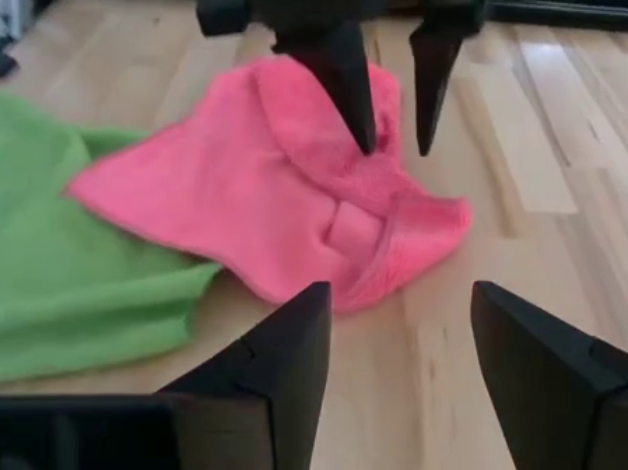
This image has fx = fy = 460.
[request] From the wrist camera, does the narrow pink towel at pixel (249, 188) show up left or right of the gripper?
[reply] left
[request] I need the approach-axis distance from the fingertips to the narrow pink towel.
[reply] around 185 mm
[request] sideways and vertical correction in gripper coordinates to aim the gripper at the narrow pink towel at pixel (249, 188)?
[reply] left 87 mm, down 28 mm
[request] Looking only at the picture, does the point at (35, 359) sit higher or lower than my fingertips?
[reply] lower
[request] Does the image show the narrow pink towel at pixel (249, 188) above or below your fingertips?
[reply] above
